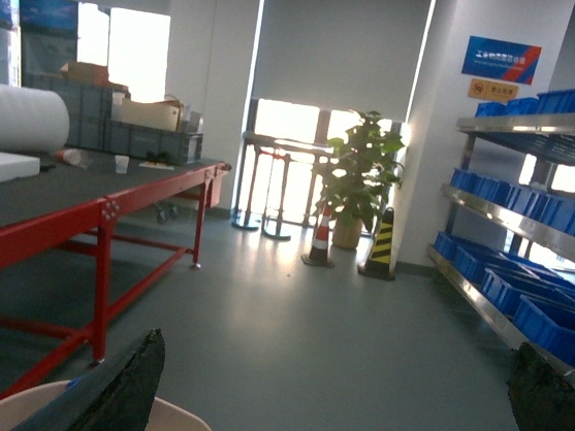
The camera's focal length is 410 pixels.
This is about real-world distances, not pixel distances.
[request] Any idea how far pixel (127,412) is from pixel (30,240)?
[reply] 1.45 m
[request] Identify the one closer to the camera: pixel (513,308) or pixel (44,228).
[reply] pixel (44,228)
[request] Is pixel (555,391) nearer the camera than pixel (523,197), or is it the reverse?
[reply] pixel (555,391)
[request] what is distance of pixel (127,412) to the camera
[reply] 0.08 m
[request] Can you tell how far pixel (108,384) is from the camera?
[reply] 0.08 m
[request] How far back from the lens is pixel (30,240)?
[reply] 1.30 m
